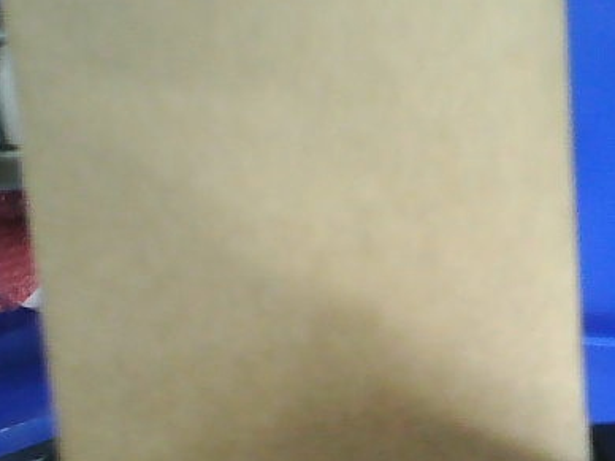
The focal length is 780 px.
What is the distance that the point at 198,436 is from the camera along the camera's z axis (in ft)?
0.25

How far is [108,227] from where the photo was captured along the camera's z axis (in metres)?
0.08

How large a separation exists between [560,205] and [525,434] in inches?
0.92

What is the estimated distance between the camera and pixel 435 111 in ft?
0.24

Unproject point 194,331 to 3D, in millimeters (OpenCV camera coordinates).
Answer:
(-11, 10, 76)

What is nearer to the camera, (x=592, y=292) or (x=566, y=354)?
(x=566, y=354)

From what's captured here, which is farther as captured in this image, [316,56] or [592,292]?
[592,292]

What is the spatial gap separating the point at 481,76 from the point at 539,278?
0.067ft

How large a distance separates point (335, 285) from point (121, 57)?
1.15 inches

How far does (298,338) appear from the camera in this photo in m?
0.08

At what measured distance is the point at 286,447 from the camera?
7.6cm

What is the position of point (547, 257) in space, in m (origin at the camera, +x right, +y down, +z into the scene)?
(0.024, 0.003, 0.076)

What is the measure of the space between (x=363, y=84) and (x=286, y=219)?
1.5 cm

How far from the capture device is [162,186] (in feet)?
0.25

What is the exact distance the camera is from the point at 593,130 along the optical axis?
0.26 metres

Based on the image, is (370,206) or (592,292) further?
(592,292)

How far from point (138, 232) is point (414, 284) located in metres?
0.03

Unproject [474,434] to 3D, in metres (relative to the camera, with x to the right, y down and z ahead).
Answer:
(0.017, 0.020, 0.076)

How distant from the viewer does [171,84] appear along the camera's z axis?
0.07 metres

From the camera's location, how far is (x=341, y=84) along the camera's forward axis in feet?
0.24
